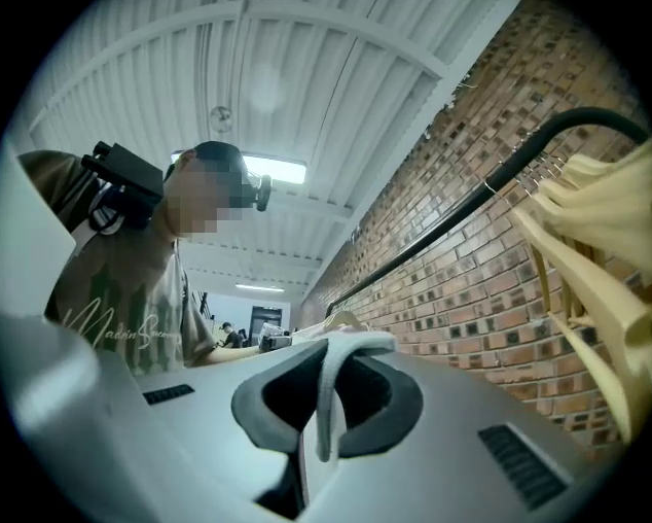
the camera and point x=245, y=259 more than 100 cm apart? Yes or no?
Yes
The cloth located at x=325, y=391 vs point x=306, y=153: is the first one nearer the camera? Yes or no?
Yes
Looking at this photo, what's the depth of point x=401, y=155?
The depth is 96 cm.
